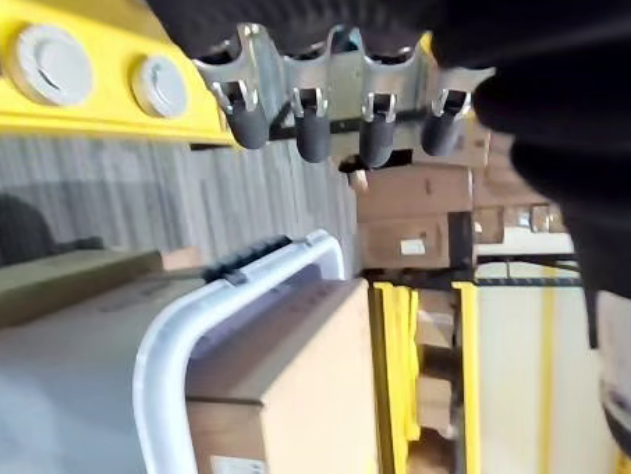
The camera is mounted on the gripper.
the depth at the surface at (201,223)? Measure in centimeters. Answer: Estimated at 101.1 centimeters.
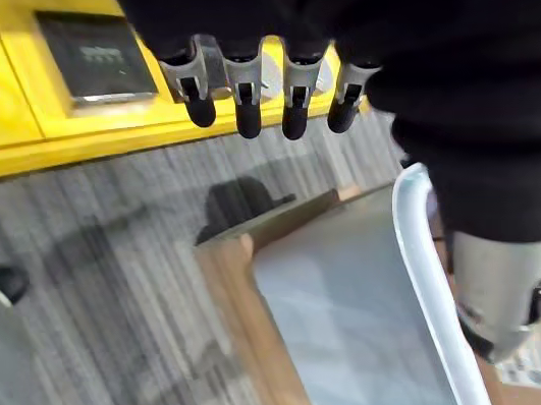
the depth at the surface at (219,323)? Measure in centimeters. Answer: Estimated at 70.6 centimeters.
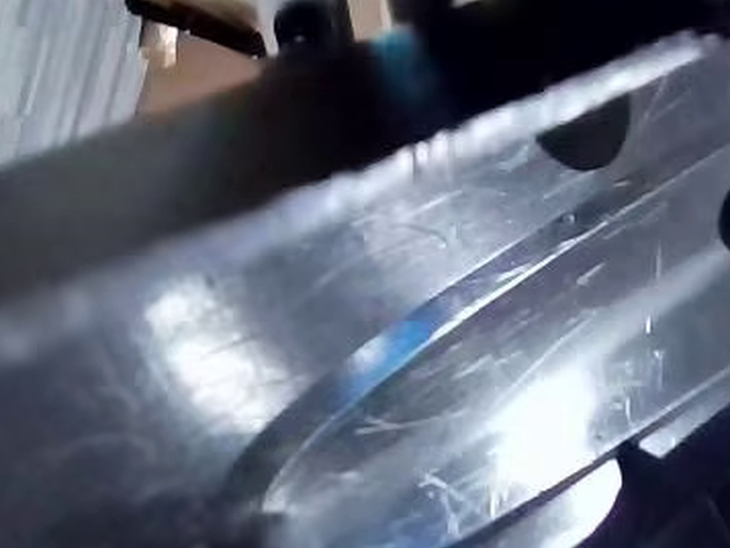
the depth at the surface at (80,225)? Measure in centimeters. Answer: Estimated at 7.0 centimeters.
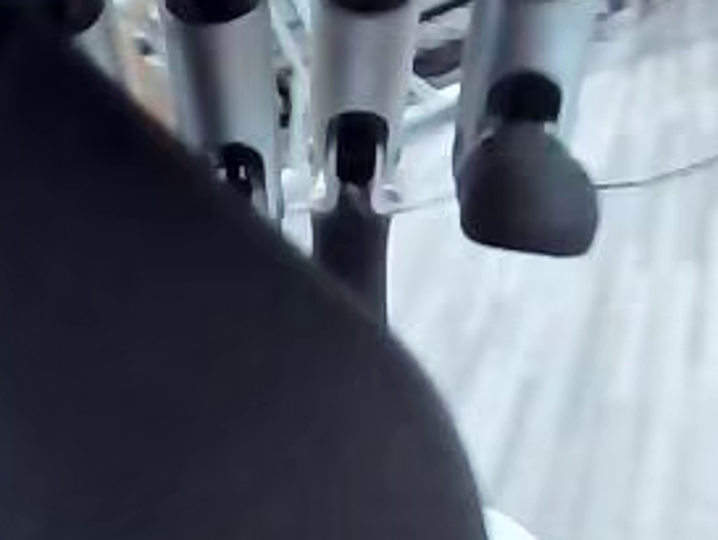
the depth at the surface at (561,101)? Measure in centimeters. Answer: Estimated at 12.3 centimeters.
